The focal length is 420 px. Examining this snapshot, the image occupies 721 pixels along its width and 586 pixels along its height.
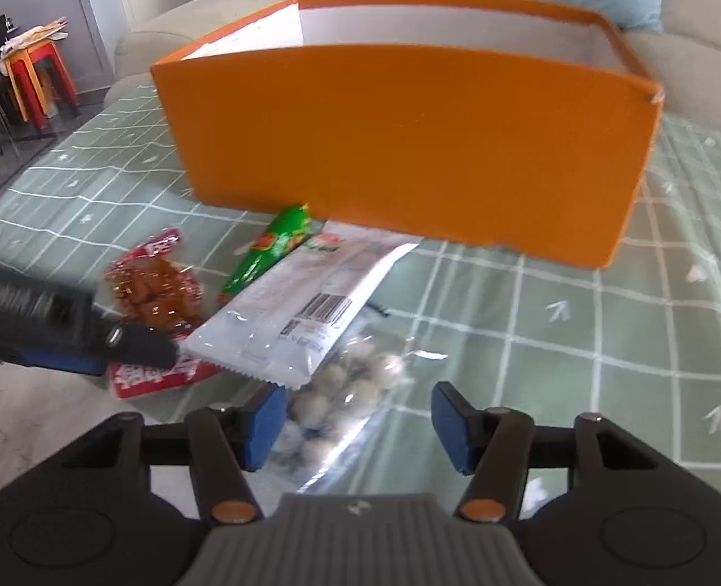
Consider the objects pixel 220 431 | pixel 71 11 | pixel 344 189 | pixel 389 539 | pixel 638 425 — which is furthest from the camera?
pixel 71 11

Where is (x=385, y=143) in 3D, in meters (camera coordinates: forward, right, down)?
(0.213, 0.013, -0.079)

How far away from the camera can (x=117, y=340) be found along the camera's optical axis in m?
0.141

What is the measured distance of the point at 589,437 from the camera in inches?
3.03

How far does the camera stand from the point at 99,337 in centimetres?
12.8

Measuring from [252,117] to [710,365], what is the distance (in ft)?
0.974

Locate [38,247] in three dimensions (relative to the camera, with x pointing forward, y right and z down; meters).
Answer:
(0.308, -0.299, -0.041)

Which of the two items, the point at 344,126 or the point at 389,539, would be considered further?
the point at 344,126

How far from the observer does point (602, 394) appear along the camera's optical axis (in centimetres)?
17.3

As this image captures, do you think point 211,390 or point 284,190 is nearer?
point 211,390

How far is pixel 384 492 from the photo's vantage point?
0.158m

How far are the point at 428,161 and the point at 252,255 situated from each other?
0.356 feet

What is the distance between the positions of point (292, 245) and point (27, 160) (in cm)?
233.6

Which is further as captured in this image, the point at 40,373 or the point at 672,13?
the point at 672,13

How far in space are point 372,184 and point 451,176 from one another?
1.87 inches

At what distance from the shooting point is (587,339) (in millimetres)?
193

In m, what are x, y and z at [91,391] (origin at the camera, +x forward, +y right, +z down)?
(0.200, -0.152, 0.056)

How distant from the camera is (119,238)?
0.294 metres

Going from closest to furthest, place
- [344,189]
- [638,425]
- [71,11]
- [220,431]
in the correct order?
[220,431]
[638,425]
[344,189]
[71,11]

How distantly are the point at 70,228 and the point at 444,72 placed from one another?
340 millimetres

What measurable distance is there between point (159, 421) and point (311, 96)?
0.185 metres

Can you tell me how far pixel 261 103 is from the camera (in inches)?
8.63

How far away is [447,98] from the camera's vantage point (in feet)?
0.597
